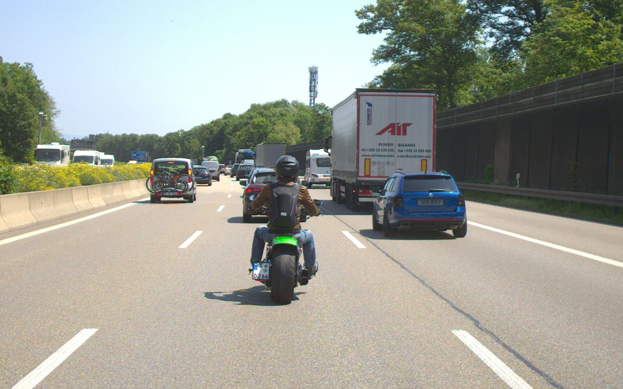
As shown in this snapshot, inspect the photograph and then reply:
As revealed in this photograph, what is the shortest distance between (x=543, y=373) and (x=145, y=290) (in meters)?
6.92

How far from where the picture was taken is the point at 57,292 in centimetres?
1474

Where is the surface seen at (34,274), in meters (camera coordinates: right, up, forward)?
(-3.88, -1.12, 17.13)

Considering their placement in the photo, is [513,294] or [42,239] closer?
[513,294]

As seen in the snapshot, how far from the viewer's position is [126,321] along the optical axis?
12.0 m

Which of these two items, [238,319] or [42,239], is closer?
[238,319]

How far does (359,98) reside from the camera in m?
43.8

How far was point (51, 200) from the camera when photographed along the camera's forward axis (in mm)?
32623

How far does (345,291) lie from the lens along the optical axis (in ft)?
49.6

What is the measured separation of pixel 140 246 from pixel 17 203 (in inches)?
256

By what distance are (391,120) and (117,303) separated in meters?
26.0

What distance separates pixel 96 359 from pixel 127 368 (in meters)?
0.44

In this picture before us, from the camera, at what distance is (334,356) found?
32.6ft

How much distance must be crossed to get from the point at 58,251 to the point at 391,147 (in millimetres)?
18817

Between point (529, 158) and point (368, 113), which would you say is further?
point (529, 158)

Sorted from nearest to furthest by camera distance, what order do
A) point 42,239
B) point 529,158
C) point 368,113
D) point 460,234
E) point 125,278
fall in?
point 125,278 → point 42,239 → point 460,234 → point 368,113 → point 529,158

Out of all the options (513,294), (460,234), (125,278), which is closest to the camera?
(513,294)

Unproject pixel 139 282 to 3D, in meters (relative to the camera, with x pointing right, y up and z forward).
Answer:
(-2.26, -1.15, 16.04)

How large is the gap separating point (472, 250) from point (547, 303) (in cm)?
863

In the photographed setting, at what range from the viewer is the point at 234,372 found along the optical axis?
9098 mm

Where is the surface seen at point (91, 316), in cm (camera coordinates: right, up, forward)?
(-222, -123, 1232)

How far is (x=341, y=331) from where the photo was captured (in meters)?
11.5

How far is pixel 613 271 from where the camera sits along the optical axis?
18251mm
